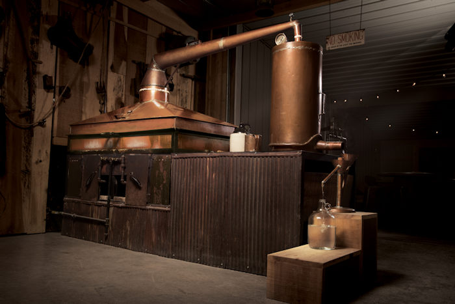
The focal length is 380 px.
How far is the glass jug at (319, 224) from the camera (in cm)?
260.2
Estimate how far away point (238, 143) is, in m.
3.520
